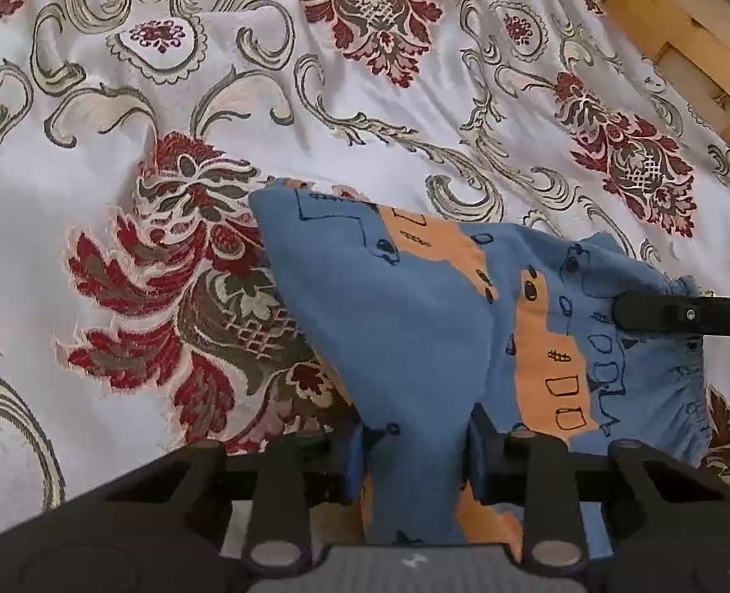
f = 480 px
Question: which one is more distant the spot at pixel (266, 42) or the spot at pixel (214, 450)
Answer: spot at pixel (266, 42)

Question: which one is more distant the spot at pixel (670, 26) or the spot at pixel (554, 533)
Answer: spot at pixel (670, 26)

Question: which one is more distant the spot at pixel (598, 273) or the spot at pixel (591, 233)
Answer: spot at pixel (591, 233)

